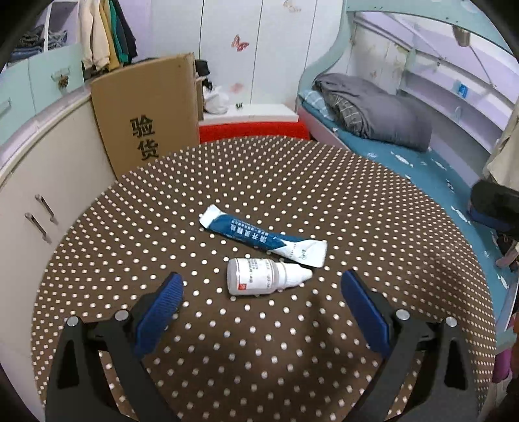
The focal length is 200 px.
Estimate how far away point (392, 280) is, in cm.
14.3
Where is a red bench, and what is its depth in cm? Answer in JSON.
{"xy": [253, 131], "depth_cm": 119.1}
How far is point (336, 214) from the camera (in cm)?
19.2
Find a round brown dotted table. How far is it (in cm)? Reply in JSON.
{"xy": [357, 201], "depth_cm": 20.8}
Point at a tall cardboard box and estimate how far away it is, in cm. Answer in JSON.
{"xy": [146, 110], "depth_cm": 61.8}
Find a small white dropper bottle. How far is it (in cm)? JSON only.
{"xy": [259, 276], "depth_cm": 11.9}
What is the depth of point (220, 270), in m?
0.14
